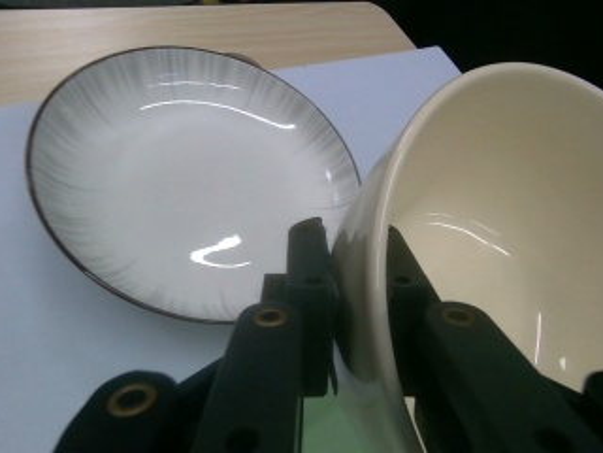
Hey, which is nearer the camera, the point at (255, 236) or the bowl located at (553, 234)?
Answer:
The bowl located at (553, 234).
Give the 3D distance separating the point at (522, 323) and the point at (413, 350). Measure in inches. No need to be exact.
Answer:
3 inches.
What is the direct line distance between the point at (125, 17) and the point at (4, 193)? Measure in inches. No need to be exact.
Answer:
7 inches.
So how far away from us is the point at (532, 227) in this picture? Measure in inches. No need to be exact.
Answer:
5 inches.
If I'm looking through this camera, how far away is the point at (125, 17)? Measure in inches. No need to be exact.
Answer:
13 inches.
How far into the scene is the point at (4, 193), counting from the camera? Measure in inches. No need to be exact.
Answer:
8 inches.
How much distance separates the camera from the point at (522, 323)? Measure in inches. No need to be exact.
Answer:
5 inches.
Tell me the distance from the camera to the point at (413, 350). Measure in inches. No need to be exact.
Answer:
3 inches.
